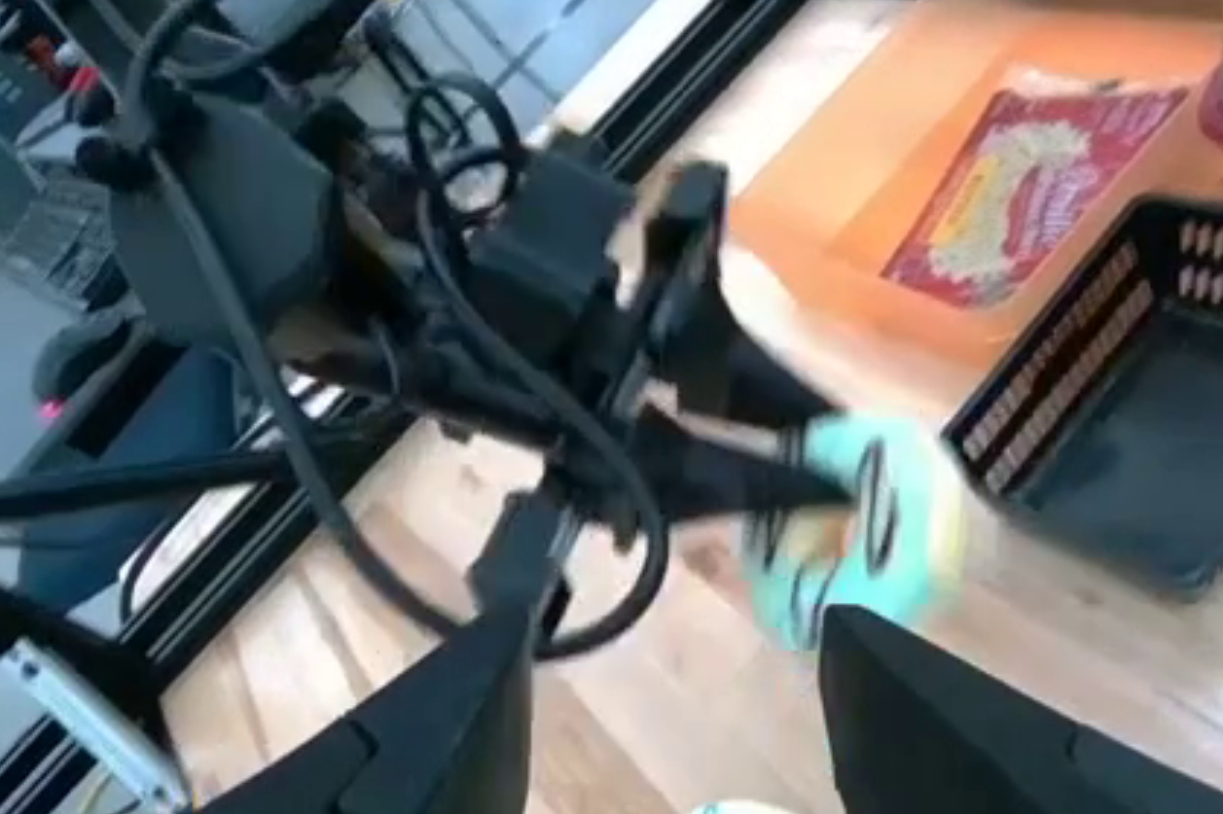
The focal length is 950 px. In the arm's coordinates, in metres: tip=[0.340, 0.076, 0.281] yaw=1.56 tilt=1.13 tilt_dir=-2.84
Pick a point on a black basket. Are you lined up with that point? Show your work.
Black basket: pixel (1151, 412)
Spot straight below the gripper: below the image
Gap right in the image ≈ 0.085 m
Gap up in the image ≈ 0.223 m
Image right, in the arm's axes = (cos(yaw), sin(yaw)) = (cos(1.56), sin(1.56)) = (0.011, 1.000)
Image up, in the arm's axes = (-sin(yaw), cos(yaw)) = (-1.000, 0.011)
Move = gap right × image right + gap up × image up = 0.085 × (0.011, 1.000) + 0.223 × (-1.000, 0.011) = (-0.222, 0.087) m
Goal = tip + move = (0.340, 0.076) + (-0.222, 0.087) = (0.118, 0.163) m
Distance to move = √((-0.222)² + 0.087²) = 0.238 m
Lined up (within 0.02 m)? 0.238 ≥ 0.02, so no
